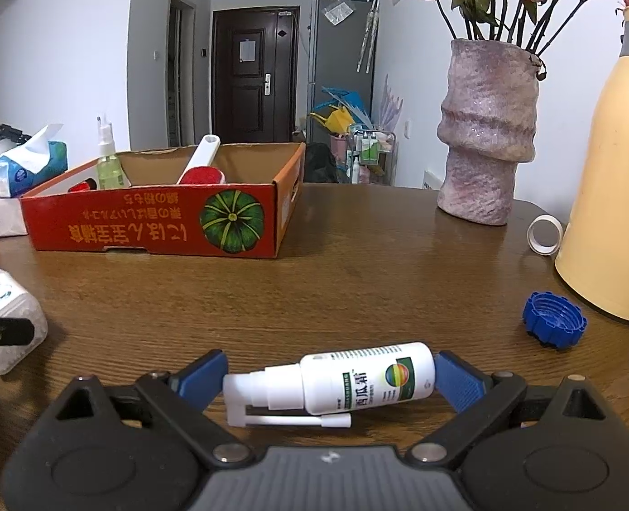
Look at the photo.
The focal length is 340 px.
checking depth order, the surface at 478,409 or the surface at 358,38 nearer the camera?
the surface at 478,409
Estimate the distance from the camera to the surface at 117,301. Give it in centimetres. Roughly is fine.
24 centimeters
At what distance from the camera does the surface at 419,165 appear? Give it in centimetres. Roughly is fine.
148 centimeters
